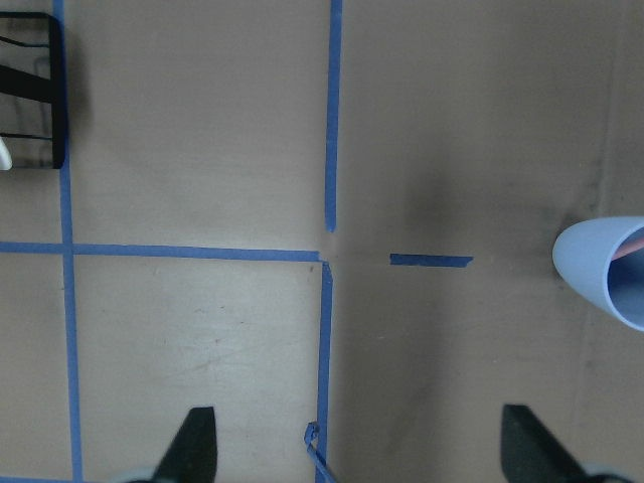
is the point at [486, 95] closer than 600 mm to the camera
Answer yes or no.
Yes.
Tell me the distance from the viewpoint to the point at [335, 120].
Looking through the camera, the point at [335, 120] is about 403 mm away.
How far is it from the point at [335, 120] over to the point at [486, 95]?
The 3D distance between the point at [335, 120] and the point at [486, 95] comes to 130 mm.
Please give distance of the point at [83, 152] from the point at [27, 183].
Measured in 3D, the distance from the point at [83, 152] to the point at [27, 183] is 59 mm.
Find the real distance, not the image one, between the point at [326, 449] and the point at [51, 291].
A straight line from the point at [326, 449] to the point at [51, 291] would be 297 mm long.
